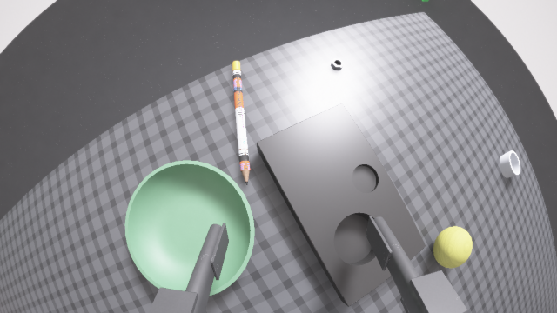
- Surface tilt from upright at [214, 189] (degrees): 51
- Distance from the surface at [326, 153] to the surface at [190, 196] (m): 0.119
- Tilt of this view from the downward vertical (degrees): 19
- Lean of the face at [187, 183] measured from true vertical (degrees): 51
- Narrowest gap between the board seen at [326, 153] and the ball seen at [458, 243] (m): 0.015
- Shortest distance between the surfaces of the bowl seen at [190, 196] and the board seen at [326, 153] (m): 0.028
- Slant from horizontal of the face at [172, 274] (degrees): 43
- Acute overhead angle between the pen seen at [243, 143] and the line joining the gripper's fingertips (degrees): 83
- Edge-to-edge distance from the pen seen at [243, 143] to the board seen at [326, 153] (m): 0.008
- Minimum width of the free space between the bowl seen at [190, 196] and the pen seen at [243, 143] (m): 0.016
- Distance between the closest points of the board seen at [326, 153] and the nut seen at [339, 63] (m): 0.055
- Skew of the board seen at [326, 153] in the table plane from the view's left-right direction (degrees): 62
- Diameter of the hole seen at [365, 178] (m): 0.025
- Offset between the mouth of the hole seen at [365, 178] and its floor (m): 0.005
